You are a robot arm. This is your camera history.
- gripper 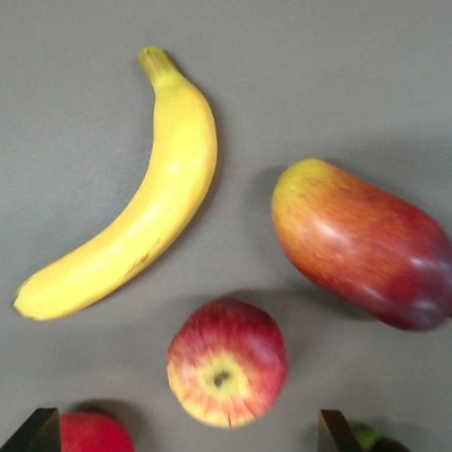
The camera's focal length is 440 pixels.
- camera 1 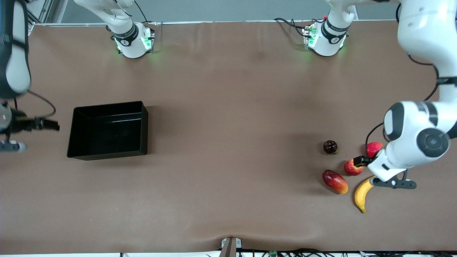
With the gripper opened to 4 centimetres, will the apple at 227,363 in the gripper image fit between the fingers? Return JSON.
{"estimate": false}
